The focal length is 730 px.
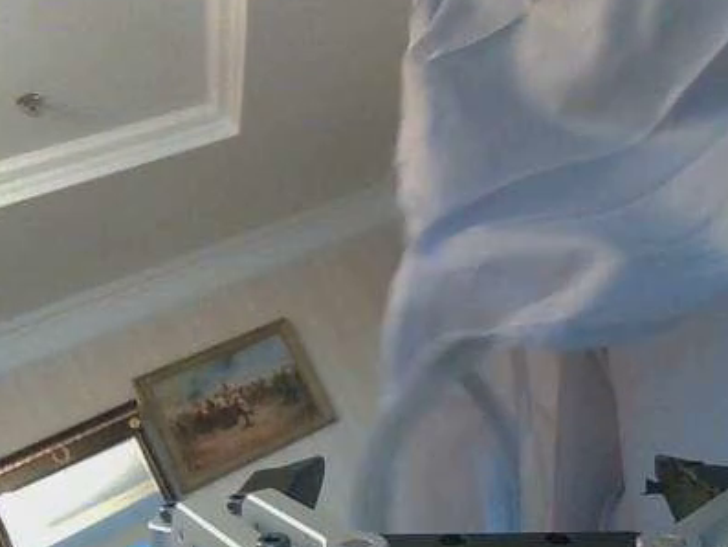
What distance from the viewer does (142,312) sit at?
379.6cm

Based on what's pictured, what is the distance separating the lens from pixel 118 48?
2.635m

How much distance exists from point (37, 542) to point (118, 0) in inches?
88.40

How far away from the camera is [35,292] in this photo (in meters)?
3.504

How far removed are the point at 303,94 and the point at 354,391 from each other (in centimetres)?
153.5

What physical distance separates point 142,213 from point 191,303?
0.653 meters

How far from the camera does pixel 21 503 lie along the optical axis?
327.3 cm

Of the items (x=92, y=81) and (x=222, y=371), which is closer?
(x=92, y=81)

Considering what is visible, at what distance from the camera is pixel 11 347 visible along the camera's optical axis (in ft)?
11.815

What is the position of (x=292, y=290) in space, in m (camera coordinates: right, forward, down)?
(-0.374, 4.000, 0.098)

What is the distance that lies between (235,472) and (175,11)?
2004 millimetres

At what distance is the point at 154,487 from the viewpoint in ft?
11.153

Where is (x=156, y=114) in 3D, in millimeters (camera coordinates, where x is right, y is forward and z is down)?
(-818, 3042, -633)

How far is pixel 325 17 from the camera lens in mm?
2819

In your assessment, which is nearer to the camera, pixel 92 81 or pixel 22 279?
pixel 92 81

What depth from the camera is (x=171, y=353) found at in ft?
12.223

